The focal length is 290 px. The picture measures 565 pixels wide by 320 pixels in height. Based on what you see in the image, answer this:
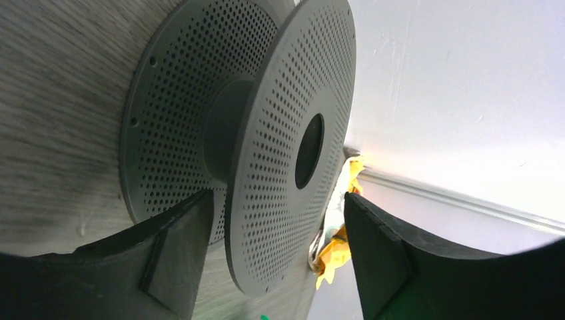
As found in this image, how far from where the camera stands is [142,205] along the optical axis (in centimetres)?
15.7

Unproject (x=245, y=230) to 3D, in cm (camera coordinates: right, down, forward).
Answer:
(-1.7, 3.1, 13.1)

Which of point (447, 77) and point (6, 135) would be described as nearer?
point (6, 135)

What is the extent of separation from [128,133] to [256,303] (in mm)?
325

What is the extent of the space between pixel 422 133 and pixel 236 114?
436 millimetres

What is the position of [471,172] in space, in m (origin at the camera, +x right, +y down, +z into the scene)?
(0.416, 0.023, 0.628)

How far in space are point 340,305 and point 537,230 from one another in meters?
0.59

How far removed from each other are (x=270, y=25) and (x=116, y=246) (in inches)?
8.09

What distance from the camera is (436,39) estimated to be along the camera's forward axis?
0.30m

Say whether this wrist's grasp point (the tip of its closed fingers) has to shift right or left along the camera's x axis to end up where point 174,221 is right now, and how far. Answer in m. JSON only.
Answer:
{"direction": "left", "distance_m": 0.035}

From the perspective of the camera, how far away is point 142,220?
0.16m

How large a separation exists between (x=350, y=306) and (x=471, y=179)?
0.50 metres

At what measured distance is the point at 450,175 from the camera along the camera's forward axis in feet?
2.28

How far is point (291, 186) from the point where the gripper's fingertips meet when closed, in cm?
2.9

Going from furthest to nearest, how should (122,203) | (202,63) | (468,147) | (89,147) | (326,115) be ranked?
(468,147)
(326,115)
(202,63)
(122,203)
(89,147)

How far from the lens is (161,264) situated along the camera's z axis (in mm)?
86

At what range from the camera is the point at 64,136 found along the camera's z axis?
0.11 meters

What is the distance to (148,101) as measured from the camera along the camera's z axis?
141 millimetres

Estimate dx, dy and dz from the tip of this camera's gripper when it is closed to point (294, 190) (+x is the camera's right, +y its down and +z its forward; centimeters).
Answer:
(1.0, 0.0, 3.5)

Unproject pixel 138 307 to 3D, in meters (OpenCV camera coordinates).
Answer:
(-0.037, 0.037, 0.073)

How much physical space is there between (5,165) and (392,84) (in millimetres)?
410

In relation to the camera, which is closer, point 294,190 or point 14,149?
point 14,149

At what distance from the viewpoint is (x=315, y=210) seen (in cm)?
25.1

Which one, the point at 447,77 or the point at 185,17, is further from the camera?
the point at 447,77

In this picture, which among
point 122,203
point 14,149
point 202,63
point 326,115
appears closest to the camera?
point 14,149

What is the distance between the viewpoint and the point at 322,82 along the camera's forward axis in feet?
0.57

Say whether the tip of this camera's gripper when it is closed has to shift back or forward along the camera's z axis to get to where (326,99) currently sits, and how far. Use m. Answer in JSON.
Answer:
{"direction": "forward", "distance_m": 0.041}
